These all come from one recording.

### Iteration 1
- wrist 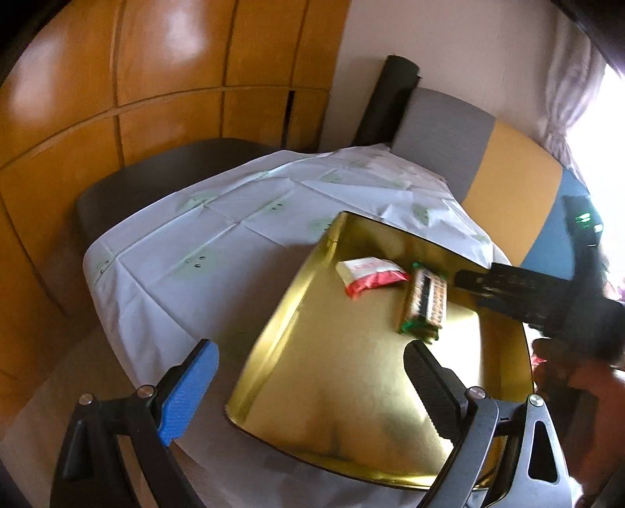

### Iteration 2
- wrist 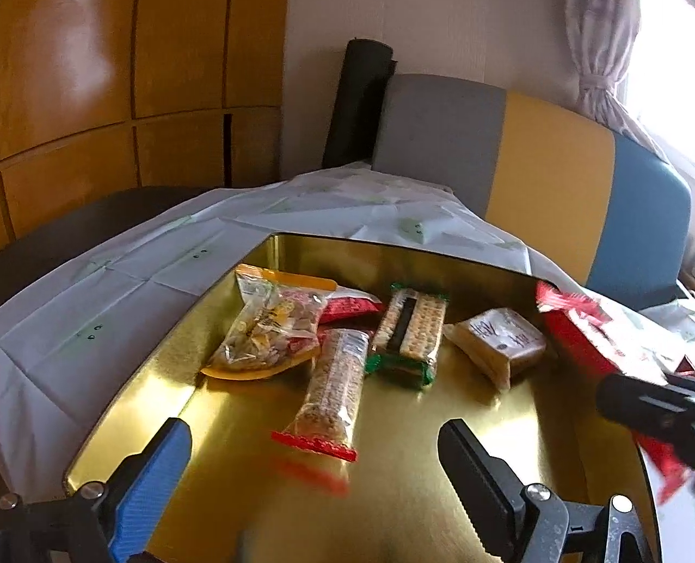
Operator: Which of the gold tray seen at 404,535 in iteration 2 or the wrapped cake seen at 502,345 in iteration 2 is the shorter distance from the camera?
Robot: gold tray
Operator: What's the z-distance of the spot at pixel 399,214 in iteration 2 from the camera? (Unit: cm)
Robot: 49.4
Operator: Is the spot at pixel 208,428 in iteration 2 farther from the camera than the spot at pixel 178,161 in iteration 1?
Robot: No
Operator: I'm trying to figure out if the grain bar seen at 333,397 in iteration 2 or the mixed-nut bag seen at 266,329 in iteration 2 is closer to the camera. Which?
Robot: grain bar
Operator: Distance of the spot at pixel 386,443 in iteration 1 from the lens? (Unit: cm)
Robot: 15.7
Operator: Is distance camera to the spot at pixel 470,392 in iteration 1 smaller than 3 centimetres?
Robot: No
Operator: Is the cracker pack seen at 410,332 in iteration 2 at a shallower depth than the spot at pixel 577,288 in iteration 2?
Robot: Yes
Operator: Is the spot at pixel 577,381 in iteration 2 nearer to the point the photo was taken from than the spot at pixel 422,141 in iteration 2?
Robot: Yes
